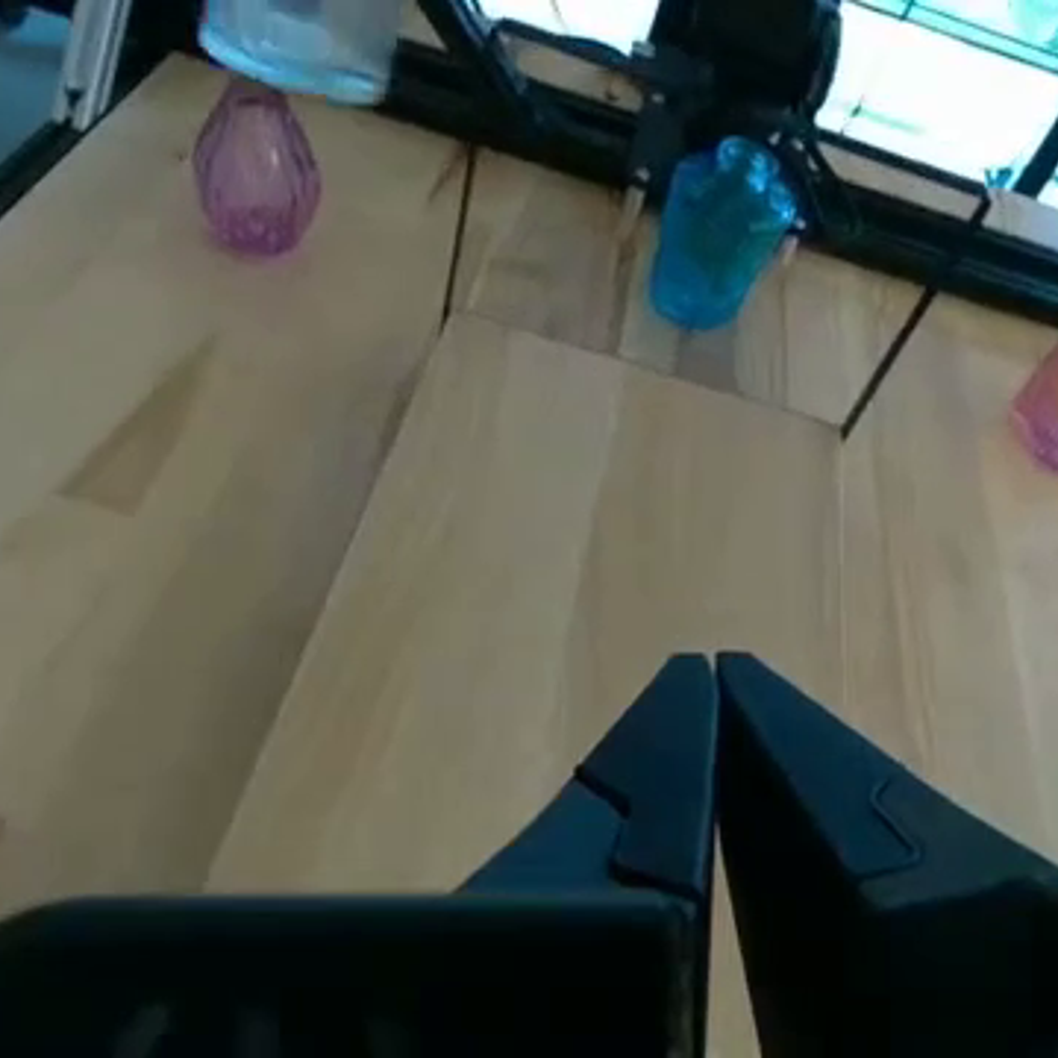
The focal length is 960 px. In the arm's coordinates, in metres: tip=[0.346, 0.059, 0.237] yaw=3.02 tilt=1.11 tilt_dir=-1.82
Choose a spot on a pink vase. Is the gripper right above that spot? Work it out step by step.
Pink vase: at (260, 174)
Spot straight below the gripper: below the picture
Error right in the picture: about -0.149 m
Error up in the picture: about 0.377 m
Picture right, in the arm's axes = (cos(yaw), sin(yaw)) = (cos(3.02), sin(3.02)) = (-0.993, 0.121)
Picture up, in the arm's axes = (-sin(yaw), cos(yaw)) = (-0.121, -0.993)
Move = error right * picture right + error up * picture up = -0.149 * (-0.993, 0.121) + 0.377 * (-0.121, -0.993) = (0.102, -0.392) m
New position = tip + move = (0.346, 0.059) + (0.102, -0.392) = (0.448, -0.333) m
Distance to move = sqrt(0.102^2 + (-0.392)^2) = 0.405 m
Lined up (within 0.02 m)? 0.405 >= 0.02, so no
